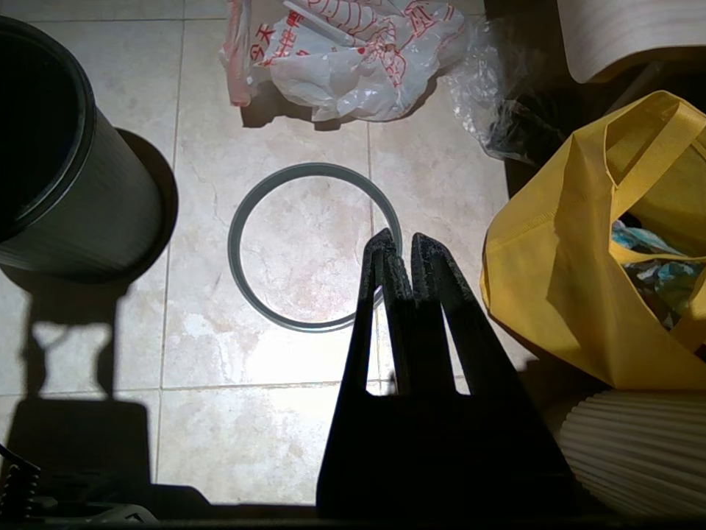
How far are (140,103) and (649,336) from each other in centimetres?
77.7

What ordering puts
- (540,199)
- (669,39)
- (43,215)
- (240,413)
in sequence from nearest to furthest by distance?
1. (669,39)
2. (43,215)
3. (540,199)
4. (240,413)

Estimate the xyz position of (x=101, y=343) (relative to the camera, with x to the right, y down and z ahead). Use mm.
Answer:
(-357, 112, 683)

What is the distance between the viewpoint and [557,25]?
0.737 meters

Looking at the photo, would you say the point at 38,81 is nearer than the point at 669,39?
No

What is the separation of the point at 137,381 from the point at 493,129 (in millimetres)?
648

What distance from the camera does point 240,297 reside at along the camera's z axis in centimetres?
69.8

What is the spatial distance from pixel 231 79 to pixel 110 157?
195 millimetres

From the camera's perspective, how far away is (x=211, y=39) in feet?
2.614

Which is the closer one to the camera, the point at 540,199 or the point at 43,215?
the point at 43,215

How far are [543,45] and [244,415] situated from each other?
70.8cm

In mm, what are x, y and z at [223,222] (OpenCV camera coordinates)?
(-195, -64, 724)

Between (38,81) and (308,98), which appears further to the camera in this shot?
(308,98)

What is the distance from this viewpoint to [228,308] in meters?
0.694

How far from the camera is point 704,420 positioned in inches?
13.91

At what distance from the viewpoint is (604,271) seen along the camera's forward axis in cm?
42.1

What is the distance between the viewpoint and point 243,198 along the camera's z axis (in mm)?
732

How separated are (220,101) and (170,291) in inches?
12.36

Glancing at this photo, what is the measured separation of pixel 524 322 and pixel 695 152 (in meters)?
0.299

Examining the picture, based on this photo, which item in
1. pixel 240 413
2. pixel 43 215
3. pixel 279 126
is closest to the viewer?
pixel 43 215

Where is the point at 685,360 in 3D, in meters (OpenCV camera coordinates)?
(0.255, 0.073, 0.348)

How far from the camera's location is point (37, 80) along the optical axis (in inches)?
21.56

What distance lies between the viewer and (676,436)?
1.219 ft
